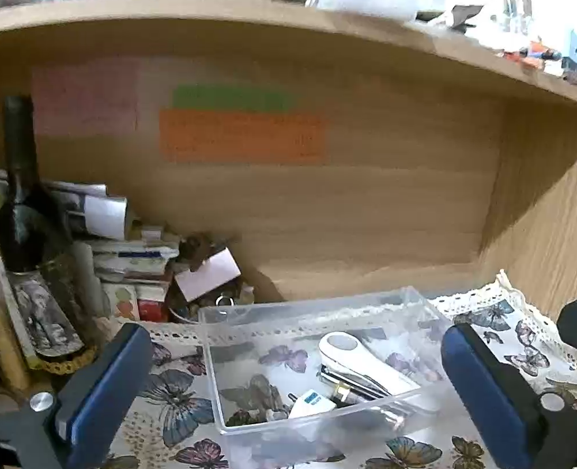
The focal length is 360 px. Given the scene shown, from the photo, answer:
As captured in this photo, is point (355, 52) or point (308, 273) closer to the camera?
point (355, 52)

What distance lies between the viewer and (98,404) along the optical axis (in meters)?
0.071

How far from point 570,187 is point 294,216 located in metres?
0.399

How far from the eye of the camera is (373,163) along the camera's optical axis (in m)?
0.473

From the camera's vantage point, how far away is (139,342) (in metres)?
0.098

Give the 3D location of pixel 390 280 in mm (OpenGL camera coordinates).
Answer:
(164, -75, -554)

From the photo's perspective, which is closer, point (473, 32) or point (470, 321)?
point (473, 32)

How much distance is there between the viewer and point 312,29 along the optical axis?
20.0 centimetres

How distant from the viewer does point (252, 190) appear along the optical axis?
1.474ft

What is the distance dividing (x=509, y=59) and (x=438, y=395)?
30.0 cm

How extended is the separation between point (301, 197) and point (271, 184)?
0.045 metres

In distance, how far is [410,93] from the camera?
0.444 m

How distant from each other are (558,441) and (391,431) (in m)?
0.264

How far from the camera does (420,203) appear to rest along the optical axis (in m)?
0.515

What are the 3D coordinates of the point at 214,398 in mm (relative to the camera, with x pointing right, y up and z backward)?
(-55, -123, -241)

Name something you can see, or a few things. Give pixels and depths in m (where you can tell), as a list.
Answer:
- dark wine bottle (33, 246): 0.227 m
- clear plastic bin (240, 416)

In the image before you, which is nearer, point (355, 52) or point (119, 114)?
point (355, 52)

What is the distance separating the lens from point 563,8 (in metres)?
0.347
